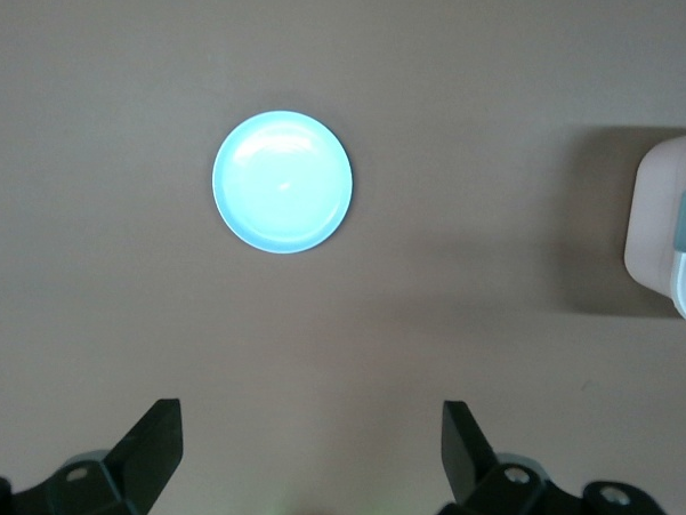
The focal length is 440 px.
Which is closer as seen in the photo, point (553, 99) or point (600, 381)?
point (553, 99)

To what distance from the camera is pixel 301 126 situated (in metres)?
0.58

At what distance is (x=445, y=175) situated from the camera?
59.7 cm

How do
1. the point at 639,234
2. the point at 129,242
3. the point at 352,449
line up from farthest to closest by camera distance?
the point at 352,449 → the point at 129,242 → the point at 639,234

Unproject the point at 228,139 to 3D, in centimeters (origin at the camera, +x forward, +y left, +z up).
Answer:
(57.5, 14.9, 15.4)

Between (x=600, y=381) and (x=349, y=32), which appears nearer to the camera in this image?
(x=349, y=32)

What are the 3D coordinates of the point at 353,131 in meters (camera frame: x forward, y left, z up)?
(0.589, -0.013, 0.167)

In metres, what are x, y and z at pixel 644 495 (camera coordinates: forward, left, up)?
(0.098, -0.067, -0.053)

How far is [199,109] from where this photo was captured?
0.59 m

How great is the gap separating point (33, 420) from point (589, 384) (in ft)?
2.76

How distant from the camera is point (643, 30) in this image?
560mm

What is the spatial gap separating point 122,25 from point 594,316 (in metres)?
0.75

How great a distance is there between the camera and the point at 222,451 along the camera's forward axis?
0.68m

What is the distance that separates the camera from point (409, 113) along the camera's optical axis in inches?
22.99

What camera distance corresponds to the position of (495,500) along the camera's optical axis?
3.76 inches

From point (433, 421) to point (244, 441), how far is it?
28.7 cm

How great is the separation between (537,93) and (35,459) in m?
0.91

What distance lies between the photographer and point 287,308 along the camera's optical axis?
633 millimetres

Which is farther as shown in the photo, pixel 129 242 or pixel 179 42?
pixel 129 242

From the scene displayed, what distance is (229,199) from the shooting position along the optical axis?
1.965ft

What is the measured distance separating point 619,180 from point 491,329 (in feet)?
0.86

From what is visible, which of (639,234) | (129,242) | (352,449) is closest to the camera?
(639,234)

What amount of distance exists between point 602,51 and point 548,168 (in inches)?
6.20
